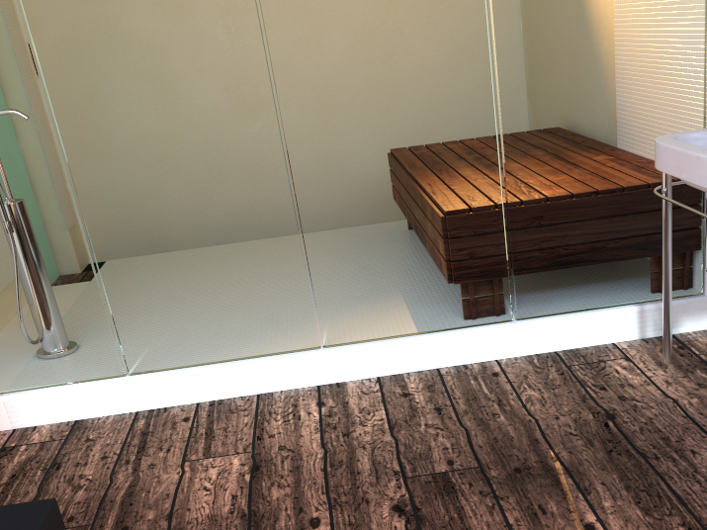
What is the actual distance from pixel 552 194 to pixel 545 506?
118 centimetres

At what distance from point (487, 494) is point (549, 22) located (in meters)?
1.49

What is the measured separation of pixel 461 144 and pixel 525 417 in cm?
90

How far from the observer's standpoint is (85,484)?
101 inches

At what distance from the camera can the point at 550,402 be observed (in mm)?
2689

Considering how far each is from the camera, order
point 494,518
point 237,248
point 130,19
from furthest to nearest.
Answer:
point 237,248
point 130,19
point 494,518

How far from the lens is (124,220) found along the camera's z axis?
286cm

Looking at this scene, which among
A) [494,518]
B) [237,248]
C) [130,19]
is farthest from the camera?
[237,248]

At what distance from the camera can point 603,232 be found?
2991mm

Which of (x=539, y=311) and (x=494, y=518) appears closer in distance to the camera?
(x=494, y=518)

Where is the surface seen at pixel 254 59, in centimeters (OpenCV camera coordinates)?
(-30, -62, 276)

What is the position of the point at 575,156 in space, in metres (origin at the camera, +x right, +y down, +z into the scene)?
(0.73, -0.35, 2.91)

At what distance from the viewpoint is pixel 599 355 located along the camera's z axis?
118 inches

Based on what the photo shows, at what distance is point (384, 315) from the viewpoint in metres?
3.03

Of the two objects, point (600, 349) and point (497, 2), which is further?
point (600, 349)

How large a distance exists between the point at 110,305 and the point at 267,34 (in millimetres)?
1017

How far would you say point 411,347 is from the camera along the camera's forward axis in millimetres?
3044

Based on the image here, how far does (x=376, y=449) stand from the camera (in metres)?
2.54

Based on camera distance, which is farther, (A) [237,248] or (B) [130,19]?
(A) [237,248]

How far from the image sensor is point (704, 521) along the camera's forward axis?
1.98m

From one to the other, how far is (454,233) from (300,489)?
105cm

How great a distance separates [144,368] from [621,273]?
169 centimetres

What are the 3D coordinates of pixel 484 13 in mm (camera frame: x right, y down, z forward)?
(403, -771, 2771)
